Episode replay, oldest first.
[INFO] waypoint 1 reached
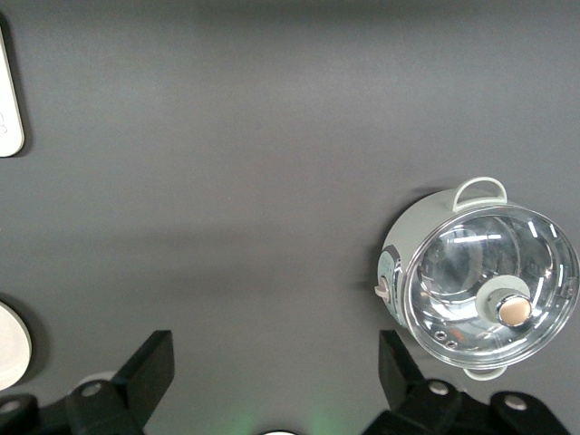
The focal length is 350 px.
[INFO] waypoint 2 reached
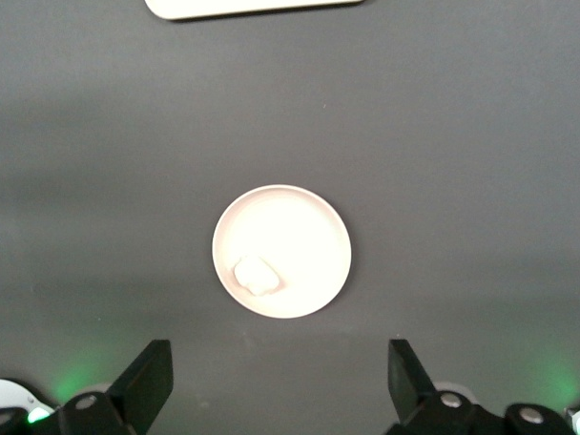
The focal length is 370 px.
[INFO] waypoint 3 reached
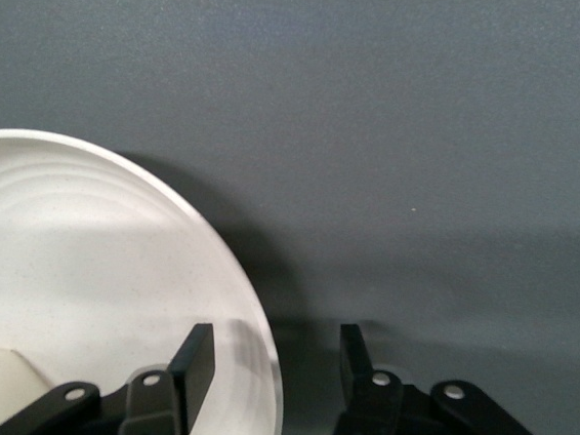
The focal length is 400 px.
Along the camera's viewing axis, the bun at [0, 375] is seven inches out.
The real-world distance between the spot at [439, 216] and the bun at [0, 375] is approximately eight inches.
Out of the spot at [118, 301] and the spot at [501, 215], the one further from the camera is the spot at [118, 301].
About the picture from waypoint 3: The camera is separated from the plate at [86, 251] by seven inches.
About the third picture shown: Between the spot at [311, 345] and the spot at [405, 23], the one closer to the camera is the spot at [405, 23].
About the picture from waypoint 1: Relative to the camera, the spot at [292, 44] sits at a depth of twenty inches.
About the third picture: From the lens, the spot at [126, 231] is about seven inches away.
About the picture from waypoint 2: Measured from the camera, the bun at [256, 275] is twenty-one inches away.
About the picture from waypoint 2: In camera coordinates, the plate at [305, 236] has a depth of twenty-one inches.
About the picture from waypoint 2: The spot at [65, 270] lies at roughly twenty-three inches from the camera.
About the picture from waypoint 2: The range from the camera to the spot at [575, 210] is nineteen inches.
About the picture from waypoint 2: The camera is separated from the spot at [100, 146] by twenty-one inches.
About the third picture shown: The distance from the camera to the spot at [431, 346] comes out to six inches.
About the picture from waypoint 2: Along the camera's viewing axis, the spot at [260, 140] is twenty inches out.
